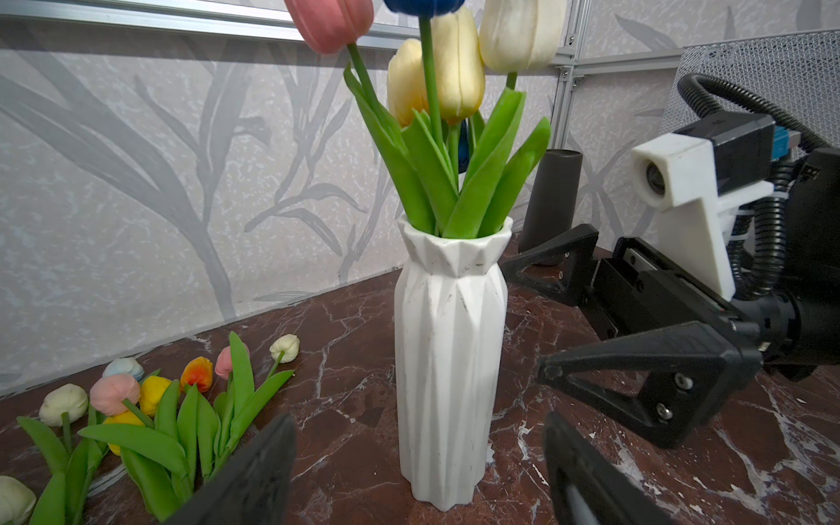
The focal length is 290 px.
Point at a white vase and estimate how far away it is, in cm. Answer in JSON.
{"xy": [450, 294], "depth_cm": 17.8}
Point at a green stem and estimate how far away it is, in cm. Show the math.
Pixel: (129, 405)
Edge pixels: (123, 399), (154, 427)
Span in the image = sqrt((154 - 123)**2 + (427 - 399)**2) = 42 px
Real span ~ 4.4 cm
Depth = focal length * real span / span in the image = 290 * 4.4 / 42 = 30.4 cm
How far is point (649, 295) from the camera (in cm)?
17.8
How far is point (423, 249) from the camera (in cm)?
17.4
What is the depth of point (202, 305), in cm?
48.8
